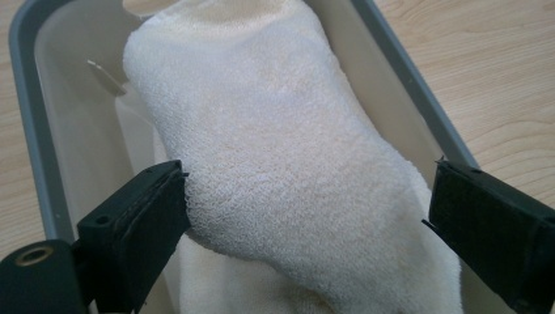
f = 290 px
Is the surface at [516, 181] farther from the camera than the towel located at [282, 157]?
yes
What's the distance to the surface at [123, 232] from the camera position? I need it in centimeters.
6.1 cm
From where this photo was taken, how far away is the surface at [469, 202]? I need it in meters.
0.076 m
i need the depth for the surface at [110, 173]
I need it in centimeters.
18.4 cm
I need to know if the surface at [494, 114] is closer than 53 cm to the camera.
yes
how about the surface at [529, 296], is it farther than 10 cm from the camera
no
